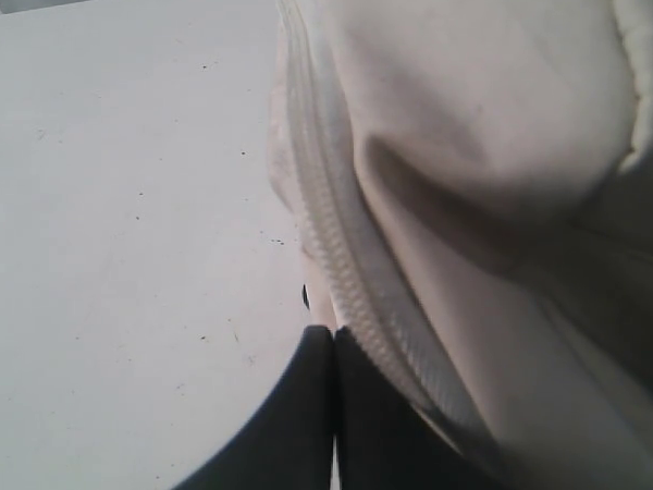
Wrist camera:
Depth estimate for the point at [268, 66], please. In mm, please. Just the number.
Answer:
479
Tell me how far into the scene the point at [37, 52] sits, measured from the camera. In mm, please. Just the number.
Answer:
566
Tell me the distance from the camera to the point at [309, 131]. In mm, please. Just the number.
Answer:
94
